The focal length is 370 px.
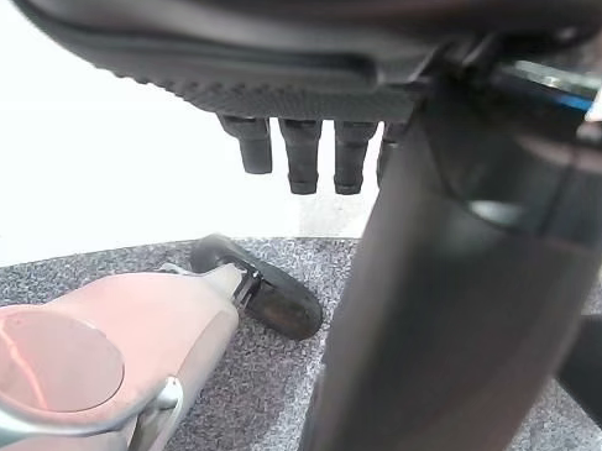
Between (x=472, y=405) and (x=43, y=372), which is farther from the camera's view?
(x=43, y=372)

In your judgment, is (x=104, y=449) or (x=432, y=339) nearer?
(x=432, y=339)

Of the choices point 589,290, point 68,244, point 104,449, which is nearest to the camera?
point 589,290

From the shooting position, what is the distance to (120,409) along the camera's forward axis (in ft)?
0.613

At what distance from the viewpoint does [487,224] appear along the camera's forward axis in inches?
2.01

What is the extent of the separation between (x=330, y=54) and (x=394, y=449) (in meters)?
0.069

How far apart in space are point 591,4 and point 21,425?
21.0 cm

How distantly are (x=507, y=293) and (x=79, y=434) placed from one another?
18.4 centimetres

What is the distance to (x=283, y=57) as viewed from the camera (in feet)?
0.167

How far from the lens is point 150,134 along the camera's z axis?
48.8 cm

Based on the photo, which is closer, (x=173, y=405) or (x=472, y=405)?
(x=472, y=405)

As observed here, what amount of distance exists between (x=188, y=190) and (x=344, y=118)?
439 millimetres

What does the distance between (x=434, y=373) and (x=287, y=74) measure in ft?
0.174

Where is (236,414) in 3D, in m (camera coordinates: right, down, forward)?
(-0.081, 0.242, 0.496)

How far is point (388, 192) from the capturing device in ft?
0.215

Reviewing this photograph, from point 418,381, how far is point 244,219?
0.447 metres

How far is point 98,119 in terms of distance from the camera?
48.4 cm

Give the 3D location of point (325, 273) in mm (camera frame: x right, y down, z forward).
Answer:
(34, 65, 509)

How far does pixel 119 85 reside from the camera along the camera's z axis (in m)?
0.483

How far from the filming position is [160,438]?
0.208 m

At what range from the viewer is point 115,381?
0.636 ft

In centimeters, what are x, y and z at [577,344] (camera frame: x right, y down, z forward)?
(32.5, 13.9, 42.8)

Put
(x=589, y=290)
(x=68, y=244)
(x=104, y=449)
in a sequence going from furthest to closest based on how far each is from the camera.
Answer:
1. (x=68, y=244)
2. (x=104, y=449)
3. (x=589, y=290)
